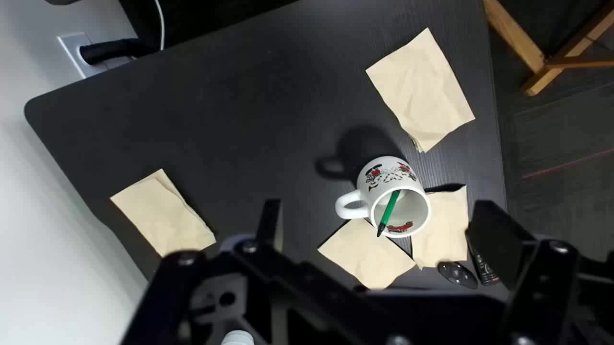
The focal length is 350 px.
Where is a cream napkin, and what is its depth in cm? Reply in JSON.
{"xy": [412, 77], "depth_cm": 53.3}
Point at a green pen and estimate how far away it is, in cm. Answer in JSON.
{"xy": [393, 194], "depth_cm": 55.1}
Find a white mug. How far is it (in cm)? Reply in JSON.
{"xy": [386, 175], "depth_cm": 52.8}
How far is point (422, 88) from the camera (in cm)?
54.1
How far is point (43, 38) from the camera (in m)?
0.79
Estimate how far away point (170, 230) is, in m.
0.63
